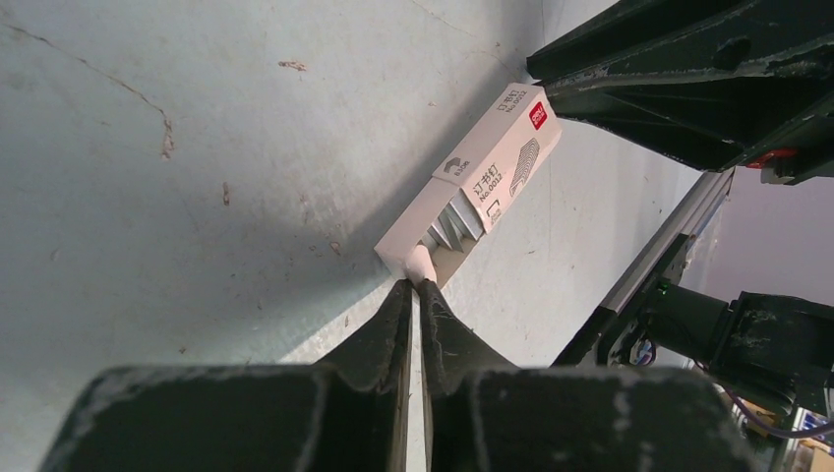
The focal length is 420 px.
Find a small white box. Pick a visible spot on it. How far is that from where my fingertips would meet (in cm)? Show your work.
Where the fingertips would meet: at (414, 287), depth ≈ 14.9 cm
Small white box: at (488, 169), depth ≈ 15.2 cm
Ahead = object depth − fingertip depth = 15.2 − 14.9 = 0.3 cm
Right of the fingertips ≈ 2.6 cm
Down from the fingertips ≈ -4.2 cm
Distance = √(ahead² + right² + down²) = √(0.3² + 2.6² + (-4.2)²) = 4.9 cm
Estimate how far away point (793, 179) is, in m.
0.144
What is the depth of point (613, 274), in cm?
34.8
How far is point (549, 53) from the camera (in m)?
0.168
